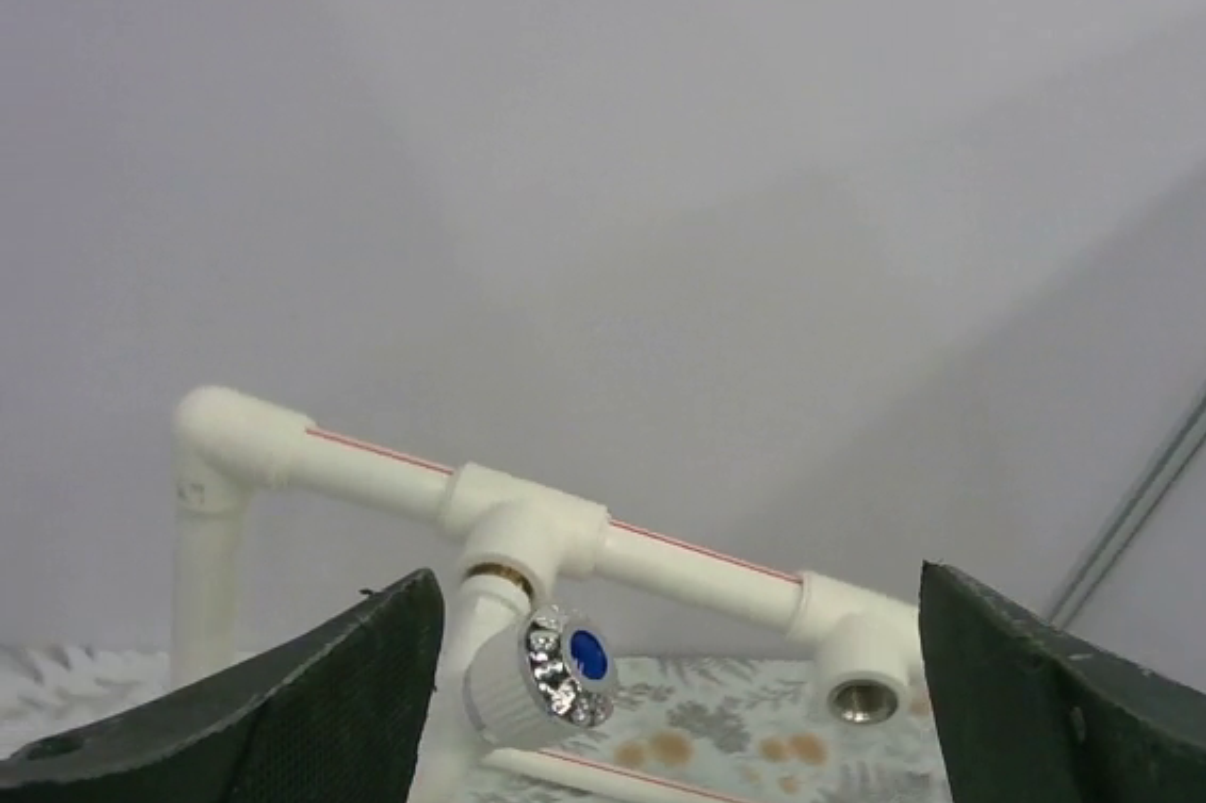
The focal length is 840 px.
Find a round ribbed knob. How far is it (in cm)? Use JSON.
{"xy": [542, 682], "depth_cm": 22.6}
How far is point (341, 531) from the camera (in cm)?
66.9
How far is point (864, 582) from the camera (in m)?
0.910
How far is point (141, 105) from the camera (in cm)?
46.5
